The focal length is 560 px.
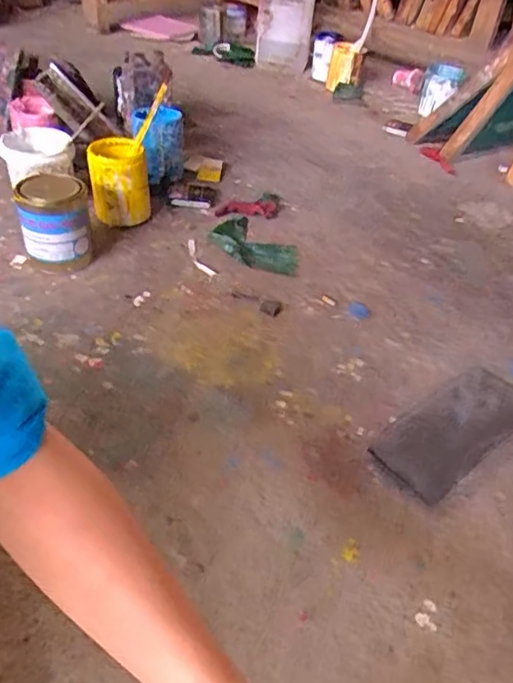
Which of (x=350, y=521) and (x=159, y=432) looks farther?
(x=159, y=432)

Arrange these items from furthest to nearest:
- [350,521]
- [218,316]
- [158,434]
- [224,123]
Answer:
[224,123] → [218,316] → [158,434] → [350,521]

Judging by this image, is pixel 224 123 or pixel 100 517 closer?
pixel 100 517

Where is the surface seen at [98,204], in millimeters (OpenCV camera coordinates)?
(-294, -254, 1032)

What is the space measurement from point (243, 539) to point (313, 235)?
65.1 cm

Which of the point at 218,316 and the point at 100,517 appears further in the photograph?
the point at 218,316

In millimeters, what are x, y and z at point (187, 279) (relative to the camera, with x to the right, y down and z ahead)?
(-117, -105, 936)

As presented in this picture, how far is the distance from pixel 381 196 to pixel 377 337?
514mm

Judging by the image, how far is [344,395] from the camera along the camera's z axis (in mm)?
748

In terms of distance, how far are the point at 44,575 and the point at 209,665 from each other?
99 mm

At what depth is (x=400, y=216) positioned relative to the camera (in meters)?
1.173

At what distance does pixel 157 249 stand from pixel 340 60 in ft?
3.882

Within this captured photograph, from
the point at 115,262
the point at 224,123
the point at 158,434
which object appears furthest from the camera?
the point at 224,123

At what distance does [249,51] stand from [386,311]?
1558 mm

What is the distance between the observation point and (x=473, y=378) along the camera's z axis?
77.5 centimetres

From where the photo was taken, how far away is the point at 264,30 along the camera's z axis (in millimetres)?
1871

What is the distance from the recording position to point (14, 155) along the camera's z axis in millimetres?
1009

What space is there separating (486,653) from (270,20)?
189.1 cm

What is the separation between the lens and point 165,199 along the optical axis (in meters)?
1.146

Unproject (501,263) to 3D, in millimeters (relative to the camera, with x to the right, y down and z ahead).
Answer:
(466, -147, 1051)

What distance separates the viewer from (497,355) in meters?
0.831

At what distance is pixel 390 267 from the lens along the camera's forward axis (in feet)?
3.350

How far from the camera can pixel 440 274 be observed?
104.0 cm
